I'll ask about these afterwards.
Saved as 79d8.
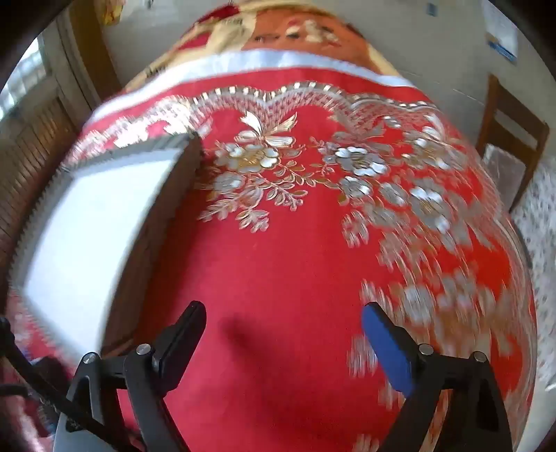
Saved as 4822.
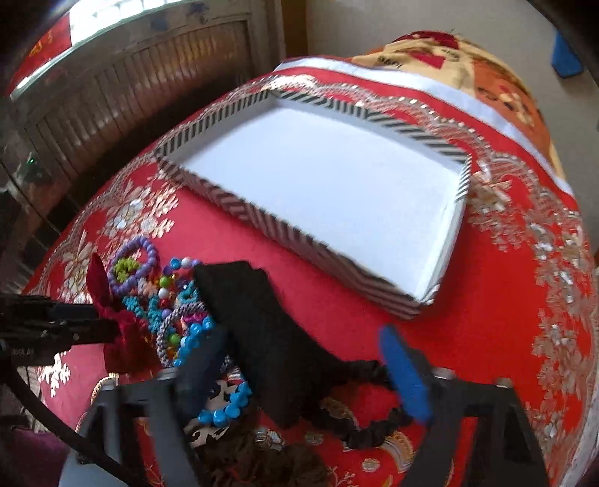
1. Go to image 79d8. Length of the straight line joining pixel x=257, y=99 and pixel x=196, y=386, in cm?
Somewhere around 30.1 centimeters.
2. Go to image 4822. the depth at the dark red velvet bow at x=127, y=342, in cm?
I'd say 11.9 centimeters.
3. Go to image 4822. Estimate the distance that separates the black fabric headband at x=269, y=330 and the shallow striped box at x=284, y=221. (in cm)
That's roughly 7.2 centimeters.
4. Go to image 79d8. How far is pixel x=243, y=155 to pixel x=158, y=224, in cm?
I get 11.0 centimeters.
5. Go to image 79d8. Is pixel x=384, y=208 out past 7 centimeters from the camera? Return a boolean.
True
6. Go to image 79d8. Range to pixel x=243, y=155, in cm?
Estimated at 20.2 centimeters.
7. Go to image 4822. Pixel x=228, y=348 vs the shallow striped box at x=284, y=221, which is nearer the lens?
Going with pixel x=228, y=348.
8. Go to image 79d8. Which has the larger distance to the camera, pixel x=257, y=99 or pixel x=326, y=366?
Pixel x=257, y=99 is the farther one.
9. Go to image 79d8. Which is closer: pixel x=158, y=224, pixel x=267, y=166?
Should be pixel x=158, y=224.
